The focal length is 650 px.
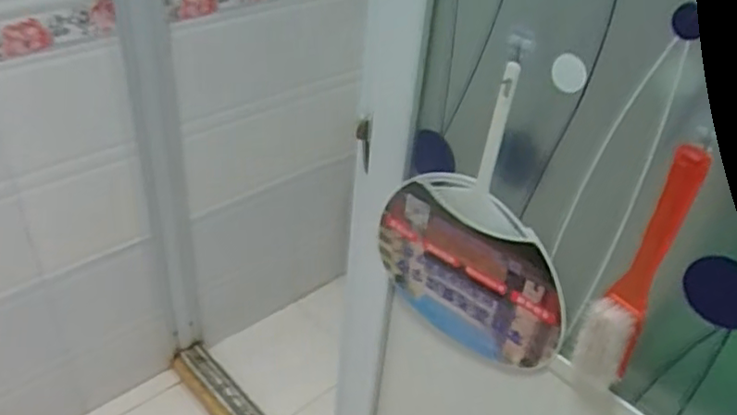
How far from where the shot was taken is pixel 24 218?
1177 mm

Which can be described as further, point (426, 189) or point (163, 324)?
point (163, 324)

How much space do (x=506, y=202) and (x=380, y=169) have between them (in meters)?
0.660

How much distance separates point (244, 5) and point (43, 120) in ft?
1.428

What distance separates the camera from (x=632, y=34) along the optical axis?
45.4 centimetres

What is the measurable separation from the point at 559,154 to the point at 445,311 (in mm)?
243

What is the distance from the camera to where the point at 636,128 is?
0.481m

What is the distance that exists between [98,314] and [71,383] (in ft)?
0.506

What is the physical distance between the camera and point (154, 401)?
1492 millimetres

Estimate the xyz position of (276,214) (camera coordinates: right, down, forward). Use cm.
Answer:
(-22.7, 1.7, 158.9)

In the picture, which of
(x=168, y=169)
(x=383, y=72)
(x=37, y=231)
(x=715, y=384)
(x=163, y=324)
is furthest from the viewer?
(x=163, y=324)

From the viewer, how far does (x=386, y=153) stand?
1202mm

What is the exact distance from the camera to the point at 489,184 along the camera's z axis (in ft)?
1.945

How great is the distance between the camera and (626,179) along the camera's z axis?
50.3 cm

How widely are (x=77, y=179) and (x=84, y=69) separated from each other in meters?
0.219

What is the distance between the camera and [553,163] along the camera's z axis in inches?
21.51

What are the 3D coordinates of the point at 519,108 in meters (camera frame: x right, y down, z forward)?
(0.129, -0.084, 0.548)

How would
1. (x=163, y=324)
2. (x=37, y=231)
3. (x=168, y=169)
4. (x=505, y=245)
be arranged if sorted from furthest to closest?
(x=163, y=324) > (x=168, y=169) > (x=37, y=231) > (x=505, y=245)

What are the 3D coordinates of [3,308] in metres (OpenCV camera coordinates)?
(-0.682, 0.187, 1.204)

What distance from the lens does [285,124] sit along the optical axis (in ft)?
4.829

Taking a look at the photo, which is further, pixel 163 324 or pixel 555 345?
pixel 163 324

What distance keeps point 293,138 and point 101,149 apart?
455mm

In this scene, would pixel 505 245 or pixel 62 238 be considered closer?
pixel 505 245
